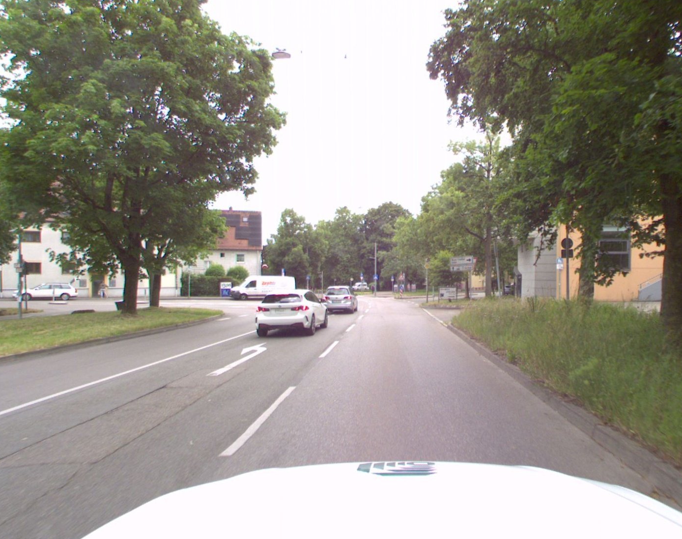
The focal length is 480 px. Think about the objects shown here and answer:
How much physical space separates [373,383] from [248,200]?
17144 mm

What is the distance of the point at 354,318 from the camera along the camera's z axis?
75.1 feet

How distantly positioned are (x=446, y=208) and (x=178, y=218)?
16.1 m

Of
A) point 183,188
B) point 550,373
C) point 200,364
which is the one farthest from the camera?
point 183,188

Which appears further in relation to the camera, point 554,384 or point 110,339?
point 110,339

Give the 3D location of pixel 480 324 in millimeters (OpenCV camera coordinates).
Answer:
(3715, 1439, 12231)

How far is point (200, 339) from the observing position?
15.2m

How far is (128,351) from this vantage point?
1313cm

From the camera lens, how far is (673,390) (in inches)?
173

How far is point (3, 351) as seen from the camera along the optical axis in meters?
11.9

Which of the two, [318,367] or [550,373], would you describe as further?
[318,367]

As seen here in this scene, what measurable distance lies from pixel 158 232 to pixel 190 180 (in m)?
4.98

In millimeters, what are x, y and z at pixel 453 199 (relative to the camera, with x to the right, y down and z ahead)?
(6368, -3837, 26205)

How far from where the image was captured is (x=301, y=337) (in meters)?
14.9

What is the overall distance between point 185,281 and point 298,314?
39.3 metres

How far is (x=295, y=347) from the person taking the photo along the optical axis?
41.5ft

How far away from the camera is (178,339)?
1560cm

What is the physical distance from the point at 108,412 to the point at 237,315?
22397mm

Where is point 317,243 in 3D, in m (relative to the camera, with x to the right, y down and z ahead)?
(-3.19, -3.79, 72.61)

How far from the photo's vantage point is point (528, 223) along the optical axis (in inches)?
340

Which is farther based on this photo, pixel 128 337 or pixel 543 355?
pixel 128 337

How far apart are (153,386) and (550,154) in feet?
23.0

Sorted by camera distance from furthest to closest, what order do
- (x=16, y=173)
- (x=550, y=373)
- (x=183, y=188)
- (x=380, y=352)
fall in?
(x=183, y=188) > (x=16, y=173) > (x=380, y=352) > (x=550, y=373)
